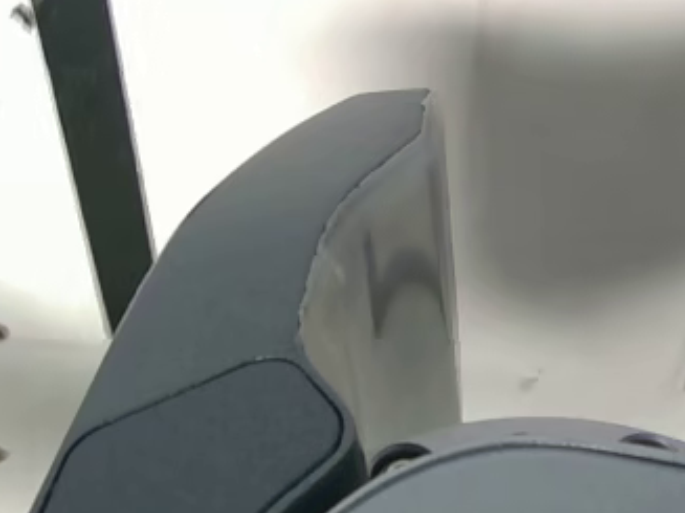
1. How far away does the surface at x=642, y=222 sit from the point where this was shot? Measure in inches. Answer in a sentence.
The surface at x=642, y=222 is at a depth of 8.8 in.
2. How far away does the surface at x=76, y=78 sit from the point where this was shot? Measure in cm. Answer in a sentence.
The range from the camera to the surface at x=76, y=78 is 21.7 cm.
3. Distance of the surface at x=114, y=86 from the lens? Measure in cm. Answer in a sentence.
Measured from the camera, the surface at x=114, y=86 is 21.7 cm away.
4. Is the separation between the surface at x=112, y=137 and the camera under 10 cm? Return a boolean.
False
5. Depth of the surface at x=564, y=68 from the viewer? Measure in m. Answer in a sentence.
Measured from the camera, the surface at x=564, y=68 is 0.195 m away.
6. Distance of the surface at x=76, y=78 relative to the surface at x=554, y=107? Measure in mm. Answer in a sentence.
The 3D distance between the surface at x=554, y=107 and the surface at x=76, y=78 comes to 124 mm.
